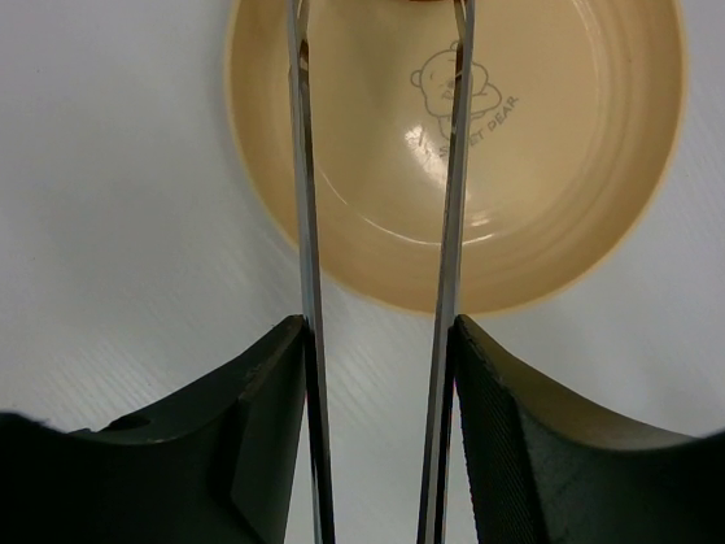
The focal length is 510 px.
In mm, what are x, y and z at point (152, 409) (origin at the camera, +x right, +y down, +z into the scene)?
(-35, 23, 85)

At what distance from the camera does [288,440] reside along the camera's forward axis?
0.120m

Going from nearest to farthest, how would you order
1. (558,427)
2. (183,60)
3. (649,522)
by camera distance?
(649,522), (558,427), (183,60)

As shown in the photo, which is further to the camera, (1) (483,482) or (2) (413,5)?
(2) (413,5)

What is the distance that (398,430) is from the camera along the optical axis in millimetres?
260

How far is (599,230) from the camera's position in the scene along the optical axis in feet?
0.777

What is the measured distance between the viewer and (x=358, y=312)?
9.72 inches

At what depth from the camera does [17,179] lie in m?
0.220

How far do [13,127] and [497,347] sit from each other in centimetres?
22.1

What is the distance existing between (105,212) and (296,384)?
14.7 cm

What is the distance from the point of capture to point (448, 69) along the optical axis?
228mm

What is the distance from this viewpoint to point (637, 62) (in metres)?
0.231

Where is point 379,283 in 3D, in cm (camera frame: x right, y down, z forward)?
(0.8, 0.5, 23.0)

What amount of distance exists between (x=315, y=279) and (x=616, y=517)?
18.8 centimetres

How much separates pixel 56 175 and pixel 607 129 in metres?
0.255

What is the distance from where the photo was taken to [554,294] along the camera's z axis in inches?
9.07

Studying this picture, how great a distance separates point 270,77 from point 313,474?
0.614ft

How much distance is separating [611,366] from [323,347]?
0.506ft

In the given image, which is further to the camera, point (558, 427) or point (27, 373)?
point (27, 373)

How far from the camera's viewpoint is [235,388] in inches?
3.65

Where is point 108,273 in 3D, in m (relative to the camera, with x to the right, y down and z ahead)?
(-0.115, 0.000, 0.231)

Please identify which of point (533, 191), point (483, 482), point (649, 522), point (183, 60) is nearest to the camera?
point (649, 522)

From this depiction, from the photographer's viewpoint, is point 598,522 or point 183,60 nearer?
point 598,522
